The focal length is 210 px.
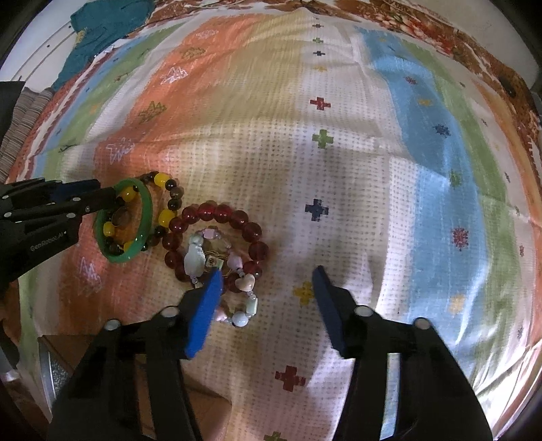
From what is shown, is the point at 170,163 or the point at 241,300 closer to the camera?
the point at 241,300

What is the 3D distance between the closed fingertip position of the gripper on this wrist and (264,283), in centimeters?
0.6

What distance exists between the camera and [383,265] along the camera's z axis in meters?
0.127

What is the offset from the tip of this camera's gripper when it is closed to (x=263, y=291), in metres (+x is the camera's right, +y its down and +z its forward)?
(-0.006, 0.008, 0.000)

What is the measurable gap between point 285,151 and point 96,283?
0.658ft

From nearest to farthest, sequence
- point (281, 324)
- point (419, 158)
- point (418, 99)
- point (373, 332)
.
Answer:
point (373, 332)
point (281, 324)
point (419, 158)
point (418, 99)

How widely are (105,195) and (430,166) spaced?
28.1 cm

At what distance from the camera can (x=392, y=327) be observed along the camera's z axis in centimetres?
6.6

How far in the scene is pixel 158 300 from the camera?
0.130 meters

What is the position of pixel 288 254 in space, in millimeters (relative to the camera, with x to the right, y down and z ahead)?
(11, 21, 135)

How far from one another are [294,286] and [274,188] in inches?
2.75

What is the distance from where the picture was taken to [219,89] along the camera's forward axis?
186 millimetres

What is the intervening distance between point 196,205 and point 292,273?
86mm

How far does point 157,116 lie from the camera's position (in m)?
0.184

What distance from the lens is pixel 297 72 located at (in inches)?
7.43

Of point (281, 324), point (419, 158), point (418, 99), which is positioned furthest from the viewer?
point (418, 99)

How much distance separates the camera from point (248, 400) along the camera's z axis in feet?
0.342

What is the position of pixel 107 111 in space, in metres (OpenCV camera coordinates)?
(-0.232, -0.156, 0.195)

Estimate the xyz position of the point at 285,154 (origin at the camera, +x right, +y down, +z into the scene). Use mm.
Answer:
(11, -51, 153)

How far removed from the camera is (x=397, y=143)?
15.3 cm

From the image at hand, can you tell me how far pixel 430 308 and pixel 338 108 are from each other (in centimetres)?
19.3

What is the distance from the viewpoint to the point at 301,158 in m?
0.151

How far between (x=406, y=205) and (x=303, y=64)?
7.72 inches

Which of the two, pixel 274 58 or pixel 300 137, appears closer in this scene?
pixel 300 137

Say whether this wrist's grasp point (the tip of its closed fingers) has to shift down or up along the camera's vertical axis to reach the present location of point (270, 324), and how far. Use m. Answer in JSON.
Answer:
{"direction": "down", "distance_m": 0.029}

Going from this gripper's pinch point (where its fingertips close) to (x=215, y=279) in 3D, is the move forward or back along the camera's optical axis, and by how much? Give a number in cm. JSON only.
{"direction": "back", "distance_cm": 2.2}

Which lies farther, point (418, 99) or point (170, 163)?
point (418, 99)
